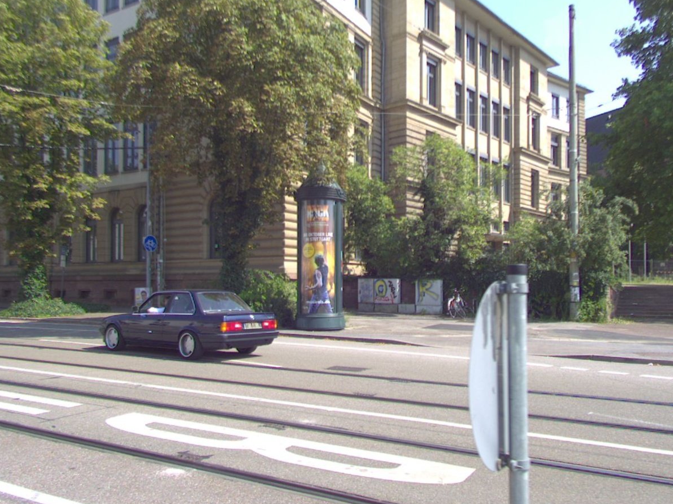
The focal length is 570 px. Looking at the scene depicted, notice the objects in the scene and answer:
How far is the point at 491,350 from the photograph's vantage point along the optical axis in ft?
43.5

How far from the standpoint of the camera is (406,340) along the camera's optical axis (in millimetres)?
15045

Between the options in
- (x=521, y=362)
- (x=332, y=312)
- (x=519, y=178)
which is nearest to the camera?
(x=521, y=362)

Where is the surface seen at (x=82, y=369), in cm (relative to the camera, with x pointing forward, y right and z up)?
(988, -439, -198)

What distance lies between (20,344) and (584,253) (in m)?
17.9

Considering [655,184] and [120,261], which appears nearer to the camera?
[655,184]

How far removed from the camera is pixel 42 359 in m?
11.1

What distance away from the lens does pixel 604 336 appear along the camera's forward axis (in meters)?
16.4

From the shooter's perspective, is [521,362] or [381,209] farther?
[381,209]

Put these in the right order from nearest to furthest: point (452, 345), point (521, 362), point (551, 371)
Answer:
point (551, 371) < point (521, 362) < point (452, 345)

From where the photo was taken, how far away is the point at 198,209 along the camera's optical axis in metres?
27.7

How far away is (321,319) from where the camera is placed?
1728cm

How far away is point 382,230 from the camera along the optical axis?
25.7 m

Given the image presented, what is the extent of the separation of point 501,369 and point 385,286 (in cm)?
1560

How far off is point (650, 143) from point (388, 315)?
46.9ft

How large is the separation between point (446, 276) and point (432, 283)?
0.77 meters

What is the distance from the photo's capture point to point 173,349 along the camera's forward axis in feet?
36.6

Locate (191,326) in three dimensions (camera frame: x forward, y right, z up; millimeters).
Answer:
(10793, -2745, -1377)

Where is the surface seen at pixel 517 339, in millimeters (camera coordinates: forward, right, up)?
(15937, 5185, -2427)

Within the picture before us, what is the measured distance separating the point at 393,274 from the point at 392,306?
59.3 inches

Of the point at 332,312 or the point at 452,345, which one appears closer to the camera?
the point at 452,345

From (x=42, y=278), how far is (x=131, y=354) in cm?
1632

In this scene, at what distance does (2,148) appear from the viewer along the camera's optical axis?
81.9 ft
